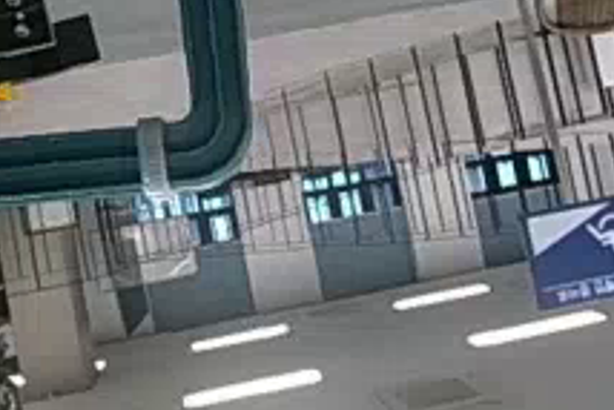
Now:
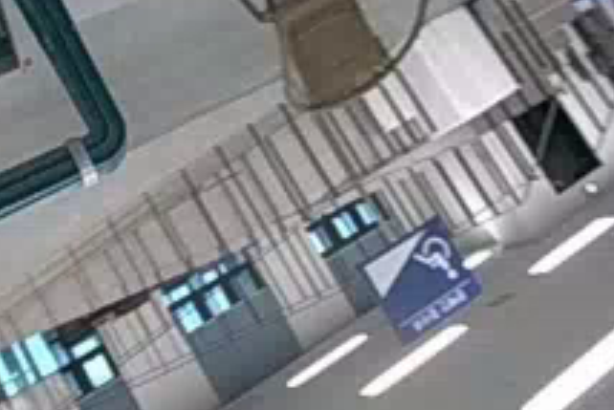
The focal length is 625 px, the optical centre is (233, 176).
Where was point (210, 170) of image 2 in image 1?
[396, 70]
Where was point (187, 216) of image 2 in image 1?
[358, 109]
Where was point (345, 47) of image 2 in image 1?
out of view
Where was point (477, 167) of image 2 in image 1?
out of view
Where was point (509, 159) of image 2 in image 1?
out of view
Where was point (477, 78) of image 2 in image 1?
out of view
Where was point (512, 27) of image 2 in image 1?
out of view
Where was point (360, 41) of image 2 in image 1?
out of view
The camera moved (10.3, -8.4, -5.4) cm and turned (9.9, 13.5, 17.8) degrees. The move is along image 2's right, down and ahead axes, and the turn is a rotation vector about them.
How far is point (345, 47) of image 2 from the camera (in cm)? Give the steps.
In image 1: out of view, so can't triangulate
Depth by eye ~ 215.8 cm
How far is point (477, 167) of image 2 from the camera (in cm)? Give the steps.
In image 1: out of view, so can't triangulate
Depth by eye ~ 656.5 cm
